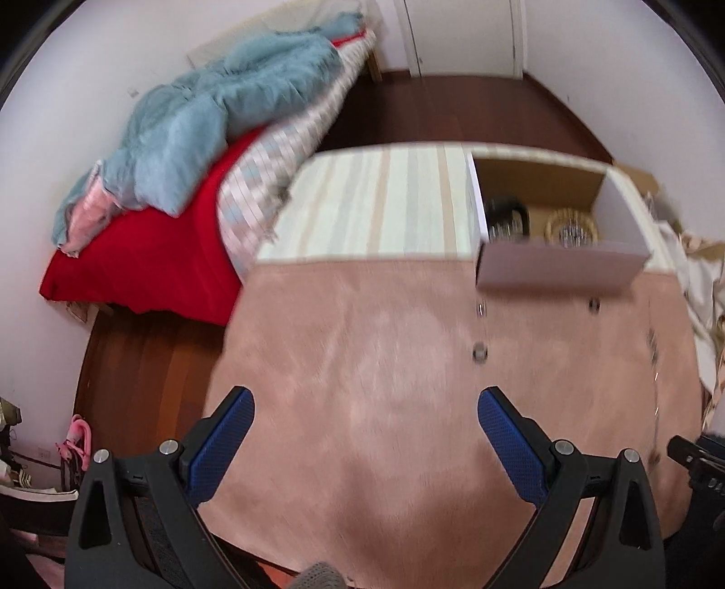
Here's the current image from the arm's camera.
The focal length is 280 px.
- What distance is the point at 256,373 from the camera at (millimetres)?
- Depth: 258mm.
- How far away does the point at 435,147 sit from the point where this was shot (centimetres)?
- It's roughly 36.3cm from the lens.
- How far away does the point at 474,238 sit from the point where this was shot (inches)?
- Roughly 9.6in from the viewpoint.
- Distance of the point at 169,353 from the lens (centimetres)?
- About 87.6cm.
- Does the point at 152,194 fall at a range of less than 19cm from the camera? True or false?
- False
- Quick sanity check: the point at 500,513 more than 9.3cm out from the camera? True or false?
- True
